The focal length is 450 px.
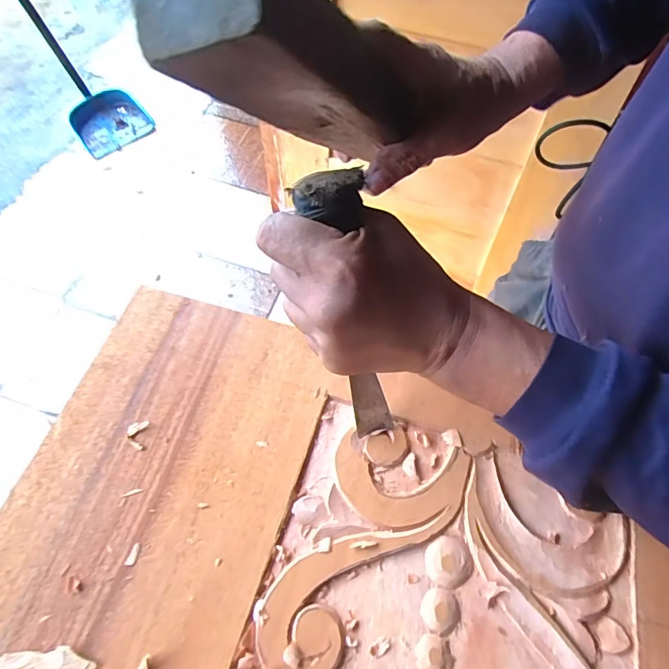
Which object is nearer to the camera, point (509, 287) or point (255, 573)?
point (255, 573)

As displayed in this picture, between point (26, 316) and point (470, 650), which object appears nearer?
point (470, 650)

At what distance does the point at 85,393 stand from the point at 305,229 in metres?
0.229

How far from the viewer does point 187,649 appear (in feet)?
0.925

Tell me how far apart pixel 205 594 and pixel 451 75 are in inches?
14.49

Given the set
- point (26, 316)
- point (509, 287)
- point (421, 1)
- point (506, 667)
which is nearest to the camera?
point (506, 667)

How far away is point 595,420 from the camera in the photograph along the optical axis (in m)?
0.234

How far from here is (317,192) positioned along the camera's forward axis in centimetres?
23.3

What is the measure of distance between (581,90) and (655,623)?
1.279ft

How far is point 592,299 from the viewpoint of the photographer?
30.8 cm

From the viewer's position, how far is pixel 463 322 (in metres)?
0.261

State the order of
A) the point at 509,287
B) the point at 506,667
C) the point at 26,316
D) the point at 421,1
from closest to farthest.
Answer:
the point at 506,667 < the point at 509,287 < the point at 421,1 < the point at 26,316

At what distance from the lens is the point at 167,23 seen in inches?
6.35

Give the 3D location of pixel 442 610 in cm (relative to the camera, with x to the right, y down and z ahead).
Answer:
(6.8, 17.1, 28.4)

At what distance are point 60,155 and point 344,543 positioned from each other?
5.922 feet

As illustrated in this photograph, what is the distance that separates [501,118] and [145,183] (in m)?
1.526

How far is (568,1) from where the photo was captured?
30.6cm

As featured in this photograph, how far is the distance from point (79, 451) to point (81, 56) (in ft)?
6.789

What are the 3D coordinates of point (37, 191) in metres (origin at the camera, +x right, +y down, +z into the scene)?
(-1.008, -0.489, 1.583)

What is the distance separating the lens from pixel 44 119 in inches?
67.97

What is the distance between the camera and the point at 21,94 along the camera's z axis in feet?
5.956

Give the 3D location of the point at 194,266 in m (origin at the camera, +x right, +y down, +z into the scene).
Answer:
(-0.440, -0.218, 1.455)

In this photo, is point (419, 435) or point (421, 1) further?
point (421, 1)
